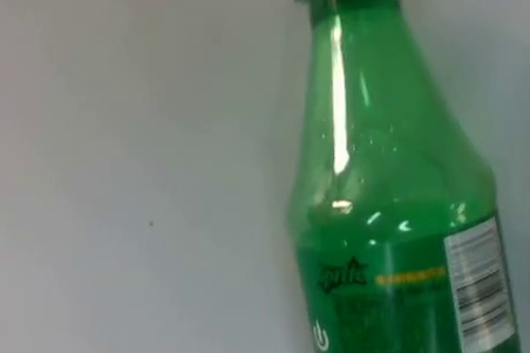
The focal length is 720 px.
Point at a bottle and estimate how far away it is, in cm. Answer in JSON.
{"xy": [392, 214], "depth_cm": 18.9}
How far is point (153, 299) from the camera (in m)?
0.231
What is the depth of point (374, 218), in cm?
18.9
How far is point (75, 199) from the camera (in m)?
0.224
